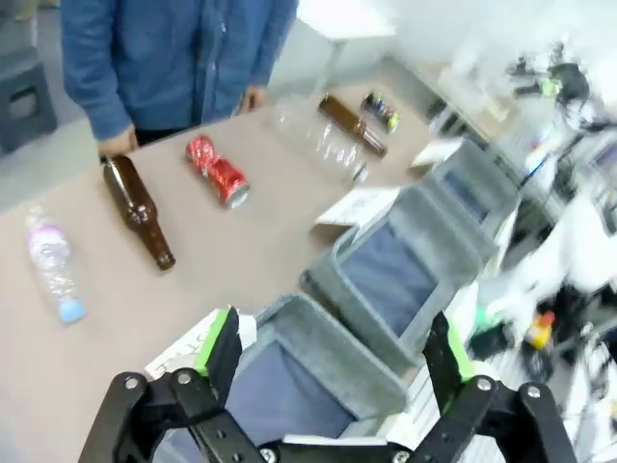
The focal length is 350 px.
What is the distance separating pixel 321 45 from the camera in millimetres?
2288

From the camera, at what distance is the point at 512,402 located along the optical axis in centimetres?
8.8

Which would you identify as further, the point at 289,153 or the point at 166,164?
the point at 289,153

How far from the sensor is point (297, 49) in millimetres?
2159

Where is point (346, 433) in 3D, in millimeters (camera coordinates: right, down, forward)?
(53, 276, 436)

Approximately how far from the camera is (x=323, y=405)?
458mm

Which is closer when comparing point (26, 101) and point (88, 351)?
point (88, 351)

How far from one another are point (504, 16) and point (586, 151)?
1.47 meters

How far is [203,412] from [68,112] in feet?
6.84

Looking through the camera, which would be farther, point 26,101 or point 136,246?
point 26,101

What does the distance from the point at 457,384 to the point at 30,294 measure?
0.51 meters

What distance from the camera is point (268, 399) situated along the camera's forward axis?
43.5 centimetres

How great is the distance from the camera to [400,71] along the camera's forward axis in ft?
11.03

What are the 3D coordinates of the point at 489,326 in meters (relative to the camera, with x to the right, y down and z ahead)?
(0.498, 0.248, 0.856)

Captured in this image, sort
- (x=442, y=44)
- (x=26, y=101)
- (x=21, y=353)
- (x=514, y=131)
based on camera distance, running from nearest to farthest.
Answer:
(x=21, y=353) < (x=26, y=101) < (x=514, y=131) < (x=442, y=44)

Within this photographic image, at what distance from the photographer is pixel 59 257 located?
1.263 ft

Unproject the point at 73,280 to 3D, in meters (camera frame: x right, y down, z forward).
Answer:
(-0.325, 0.060, 0.407)

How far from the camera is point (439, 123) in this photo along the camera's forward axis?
1.83 metres

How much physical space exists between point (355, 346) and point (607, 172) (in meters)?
2.79

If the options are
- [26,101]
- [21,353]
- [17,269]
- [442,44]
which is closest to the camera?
[21,353]

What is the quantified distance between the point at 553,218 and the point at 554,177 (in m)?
0.33

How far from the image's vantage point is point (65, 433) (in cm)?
30.1

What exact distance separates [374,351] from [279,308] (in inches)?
6.60
